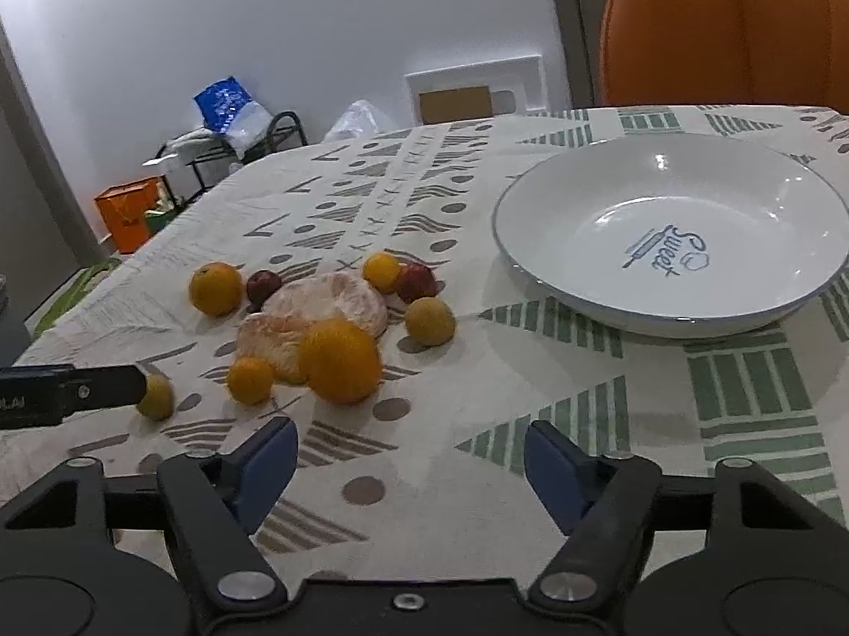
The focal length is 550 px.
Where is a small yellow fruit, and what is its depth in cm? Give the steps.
Position in the image: (428, 317)
Endpoints: (417, 299), (442, 344)
Apparent span = sqrt((442 - 417)^2 + (344 - 299)^2) = 51 px
Real span: about 2.7 cm
Distance = focal length * real span / apparent span = 550 * 2.7 / 51 = 29.1 cm
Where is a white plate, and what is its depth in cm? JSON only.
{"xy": [656, 234], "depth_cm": 31.0}
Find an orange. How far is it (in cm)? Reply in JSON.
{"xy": [383, 267], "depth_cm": 33.1}
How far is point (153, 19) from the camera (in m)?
1.897
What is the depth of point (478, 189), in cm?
41.6
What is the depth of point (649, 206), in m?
0.334
